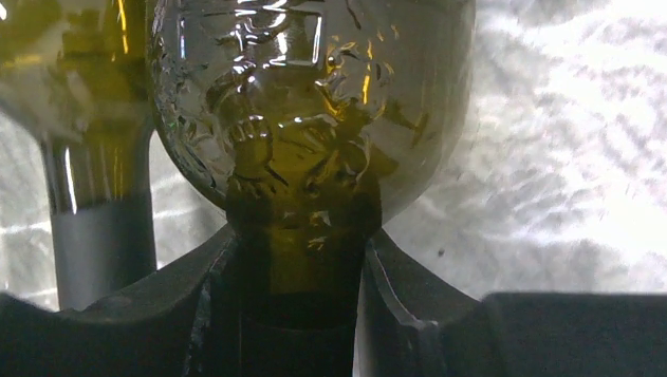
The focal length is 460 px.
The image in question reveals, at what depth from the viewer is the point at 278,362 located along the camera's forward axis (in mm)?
112

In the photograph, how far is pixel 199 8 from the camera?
0.087 meters

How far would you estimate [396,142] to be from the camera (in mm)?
91

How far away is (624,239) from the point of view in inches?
5.94

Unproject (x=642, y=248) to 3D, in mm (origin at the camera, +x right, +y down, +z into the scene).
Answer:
(99, 19, 150)

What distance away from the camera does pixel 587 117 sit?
15.0cm

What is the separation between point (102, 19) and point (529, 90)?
132mm

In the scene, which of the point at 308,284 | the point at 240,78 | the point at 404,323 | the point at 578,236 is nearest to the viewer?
the point at 404,323

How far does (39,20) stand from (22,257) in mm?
134

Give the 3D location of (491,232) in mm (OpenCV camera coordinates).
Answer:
(54, 15, 159)

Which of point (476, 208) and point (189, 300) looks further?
point (476, 208)

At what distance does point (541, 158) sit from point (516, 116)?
16 millimetres

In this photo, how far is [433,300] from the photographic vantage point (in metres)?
0.079

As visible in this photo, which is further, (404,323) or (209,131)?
(209,131)

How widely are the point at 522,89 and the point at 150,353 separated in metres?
0.139

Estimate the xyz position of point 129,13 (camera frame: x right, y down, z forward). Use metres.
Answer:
(-0.053, -0.046, 0.115)

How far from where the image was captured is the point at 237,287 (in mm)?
115

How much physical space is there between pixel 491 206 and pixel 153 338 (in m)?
0.125

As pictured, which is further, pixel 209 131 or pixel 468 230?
pixel 468 230

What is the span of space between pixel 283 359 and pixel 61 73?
93 millimetres

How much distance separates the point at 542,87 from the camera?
15.2cm

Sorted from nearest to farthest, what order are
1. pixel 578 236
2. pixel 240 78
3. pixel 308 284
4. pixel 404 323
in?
pixel 404 323 → pixel 240 78 → pixel 308 284 → pixel 578 236

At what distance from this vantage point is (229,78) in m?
0.089
